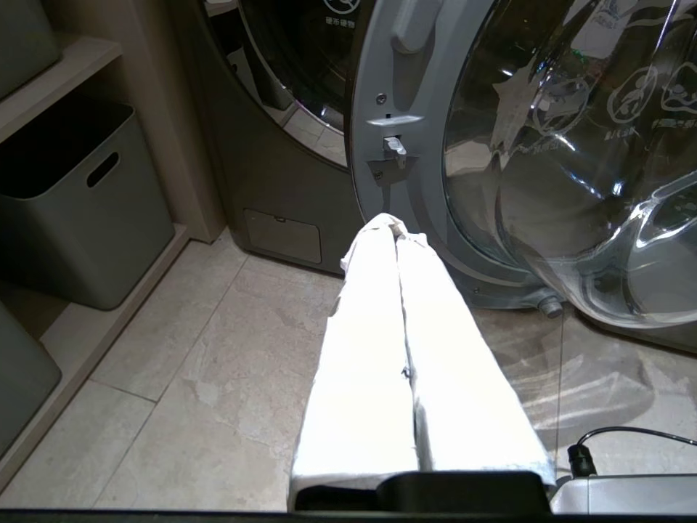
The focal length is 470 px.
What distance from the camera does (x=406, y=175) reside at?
0.399 m

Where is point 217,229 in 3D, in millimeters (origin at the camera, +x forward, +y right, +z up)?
(1129, -312, 77)

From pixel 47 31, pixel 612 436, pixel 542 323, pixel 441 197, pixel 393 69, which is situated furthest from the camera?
pixel 542 323

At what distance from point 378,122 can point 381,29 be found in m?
0.067

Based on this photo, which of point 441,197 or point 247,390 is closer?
point 441,197

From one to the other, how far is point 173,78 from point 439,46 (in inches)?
25.62

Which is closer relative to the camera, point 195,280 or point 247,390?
point 247,390

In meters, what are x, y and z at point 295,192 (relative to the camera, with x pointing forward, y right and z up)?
(0.887, -0.101, 0.128)

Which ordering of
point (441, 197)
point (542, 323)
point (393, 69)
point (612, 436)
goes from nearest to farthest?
point (393, 69) → point (441, 197) → point (612, 436) → point (542, 323)

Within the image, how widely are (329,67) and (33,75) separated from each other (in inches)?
17.51

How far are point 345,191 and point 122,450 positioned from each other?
593 millimetres

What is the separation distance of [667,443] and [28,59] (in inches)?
46.54

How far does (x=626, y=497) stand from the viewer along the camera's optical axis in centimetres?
49.8

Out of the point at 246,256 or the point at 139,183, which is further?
the point at 246,256

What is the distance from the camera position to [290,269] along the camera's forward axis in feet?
3.516

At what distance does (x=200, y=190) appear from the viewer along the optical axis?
1.013 meters

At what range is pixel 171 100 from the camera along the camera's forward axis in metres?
0.852

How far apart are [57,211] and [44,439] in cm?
41.1

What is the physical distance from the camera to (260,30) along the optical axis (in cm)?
68.3

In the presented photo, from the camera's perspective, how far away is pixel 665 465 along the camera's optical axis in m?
0.781

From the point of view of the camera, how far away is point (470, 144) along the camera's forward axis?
0.397 m

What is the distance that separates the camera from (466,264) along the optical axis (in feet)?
1.585

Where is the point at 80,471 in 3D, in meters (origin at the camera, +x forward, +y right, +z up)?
(0.792, -0.453, -0.354)
